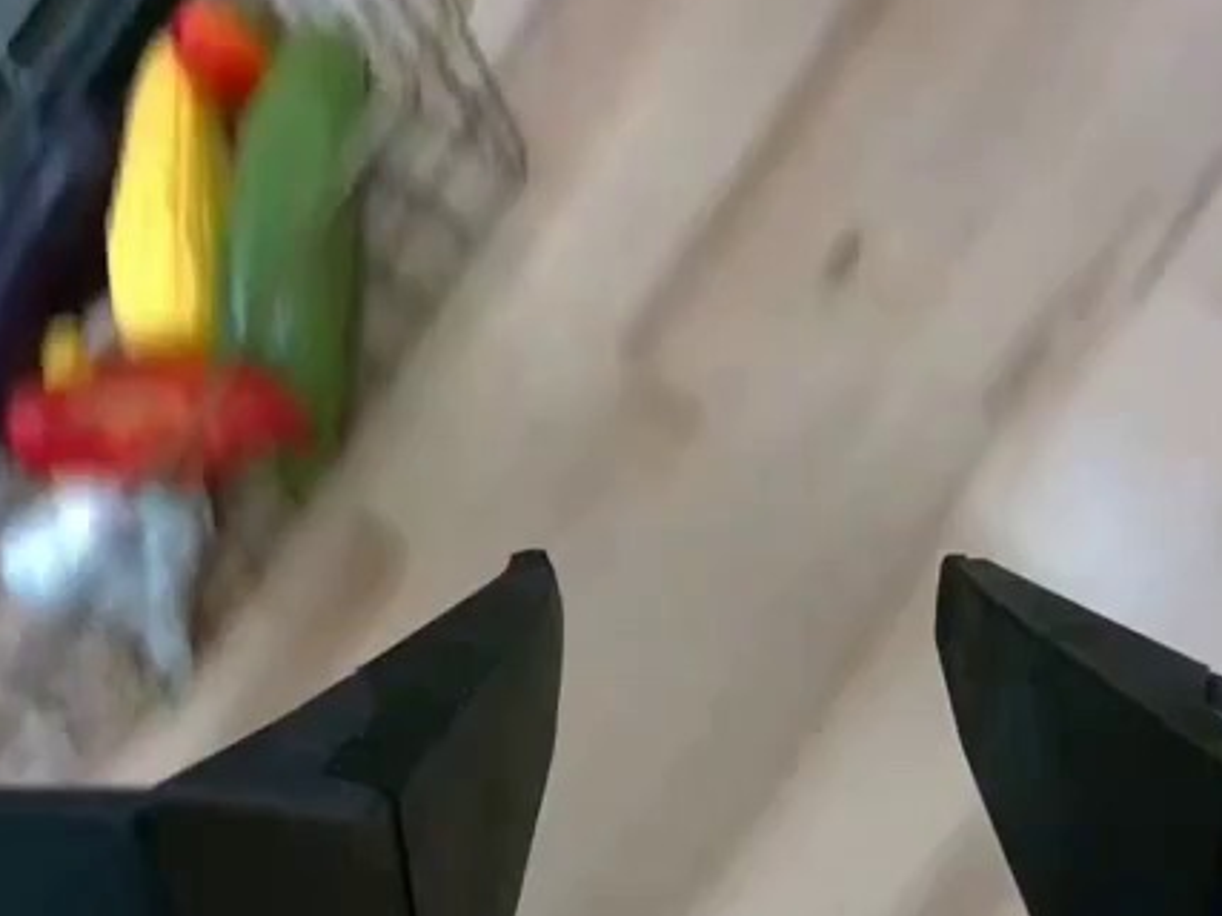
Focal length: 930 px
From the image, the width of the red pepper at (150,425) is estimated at 3.9 cm.
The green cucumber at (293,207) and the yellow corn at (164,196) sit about 5.0 cm from each other.
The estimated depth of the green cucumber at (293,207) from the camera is 29.7 cm.
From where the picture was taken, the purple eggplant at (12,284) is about 31.9 cm away.
